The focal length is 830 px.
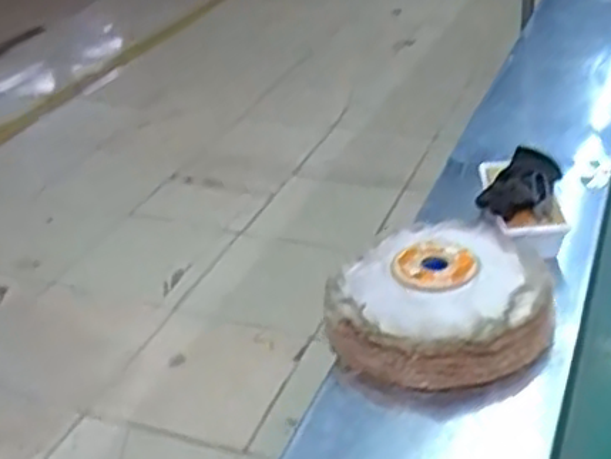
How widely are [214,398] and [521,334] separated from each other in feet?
4.064

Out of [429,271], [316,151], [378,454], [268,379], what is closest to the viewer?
[378,454]

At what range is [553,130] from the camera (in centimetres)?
131.0

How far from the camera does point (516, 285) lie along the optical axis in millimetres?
846

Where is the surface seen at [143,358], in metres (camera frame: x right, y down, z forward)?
(-0.398, 0.316, 2.050)

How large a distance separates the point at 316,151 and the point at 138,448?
50.09 inches

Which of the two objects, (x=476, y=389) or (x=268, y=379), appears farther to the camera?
(x=268, y=379)

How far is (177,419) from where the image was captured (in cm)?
189.7

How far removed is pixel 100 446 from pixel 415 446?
48.69 inches

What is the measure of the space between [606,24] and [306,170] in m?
1.141

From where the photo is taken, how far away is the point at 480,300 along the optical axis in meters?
0.843

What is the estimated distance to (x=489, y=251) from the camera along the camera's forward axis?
2.953ft

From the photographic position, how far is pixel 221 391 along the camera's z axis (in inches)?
76.75

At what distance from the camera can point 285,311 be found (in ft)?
6.866

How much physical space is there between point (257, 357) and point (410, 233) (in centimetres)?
111.3

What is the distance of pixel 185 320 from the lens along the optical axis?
85.97 inches

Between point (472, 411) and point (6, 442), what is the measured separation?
1382 millimetres

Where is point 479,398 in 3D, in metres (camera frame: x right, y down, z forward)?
(0.169, 0.164, 0.808)

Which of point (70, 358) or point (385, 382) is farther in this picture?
point (70, 358)

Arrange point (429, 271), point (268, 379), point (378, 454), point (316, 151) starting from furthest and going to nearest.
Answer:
point (316, 151) > point (268, 379) > point (429, 271) > point (378, 454)

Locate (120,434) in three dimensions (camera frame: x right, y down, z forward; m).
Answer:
(-0.413, 0.456, 1.865)

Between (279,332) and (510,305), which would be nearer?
(510,305)

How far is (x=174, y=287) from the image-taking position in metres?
2.298
